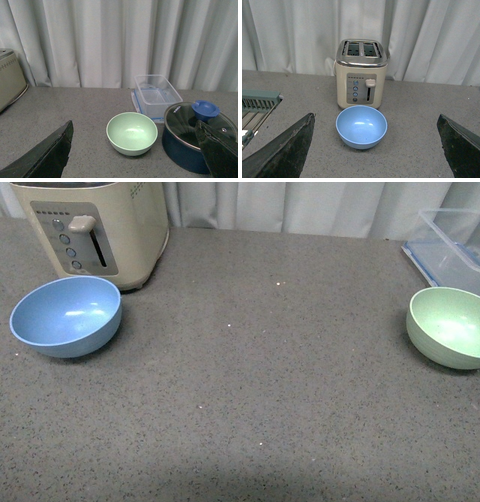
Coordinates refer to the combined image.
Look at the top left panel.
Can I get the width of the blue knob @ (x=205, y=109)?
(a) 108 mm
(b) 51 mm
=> b
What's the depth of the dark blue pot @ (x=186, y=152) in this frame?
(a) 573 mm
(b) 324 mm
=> b
